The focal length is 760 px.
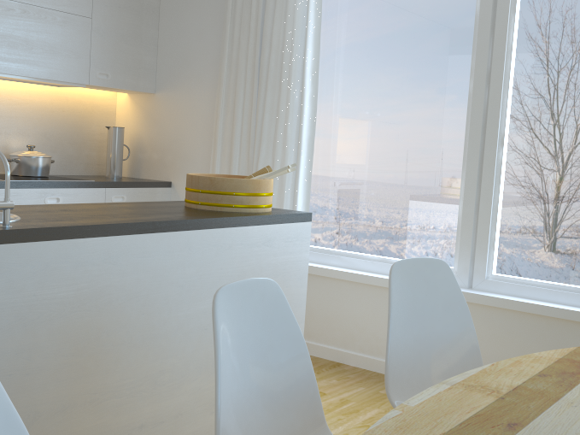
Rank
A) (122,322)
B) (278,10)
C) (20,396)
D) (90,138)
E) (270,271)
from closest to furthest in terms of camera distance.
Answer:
(20,396)
(122,322)
(270,271)
(278,10)
(90,138)

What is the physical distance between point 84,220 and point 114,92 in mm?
3232

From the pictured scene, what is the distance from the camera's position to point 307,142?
447 centimetres

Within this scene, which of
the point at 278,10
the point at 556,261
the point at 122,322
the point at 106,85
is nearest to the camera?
the point at 122,322

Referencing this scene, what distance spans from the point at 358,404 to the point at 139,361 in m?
1.54

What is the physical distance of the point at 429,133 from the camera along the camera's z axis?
13.8ft

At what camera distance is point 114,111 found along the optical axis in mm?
5427

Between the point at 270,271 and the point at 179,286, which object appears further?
the point at 270,271

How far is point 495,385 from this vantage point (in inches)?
67.1

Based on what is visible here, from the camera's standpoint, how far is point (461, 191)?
4.09 meters

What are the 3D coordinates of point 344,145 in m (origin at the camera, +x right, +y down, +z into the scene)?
(0.32, -0.42, 4.49)

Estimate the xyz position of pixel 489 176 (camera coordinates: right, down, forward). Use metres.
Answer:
(1.03, -0.21, 3.98)

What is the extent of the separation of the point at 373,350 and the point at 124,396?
213 cm

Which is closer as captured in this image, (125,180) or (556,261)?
(556,261)

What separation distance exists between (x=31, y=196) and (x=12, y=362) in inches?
90.2

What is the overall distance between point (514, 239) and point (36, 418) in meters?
2.64

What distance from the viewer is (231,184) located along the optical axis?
3.06m

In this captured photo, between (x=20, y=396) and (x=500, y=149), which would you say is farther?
(x=500, y=149)

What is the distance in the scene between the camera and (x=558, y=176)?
383 centimetres

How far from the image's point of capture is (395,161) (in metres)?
4.31

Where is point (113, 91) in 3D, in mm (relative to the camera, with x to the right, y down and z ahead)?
(-1228, -879, 5175)

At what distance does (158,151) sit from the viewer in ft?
17.1

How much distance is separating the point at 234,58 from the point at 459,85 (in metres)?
1.43
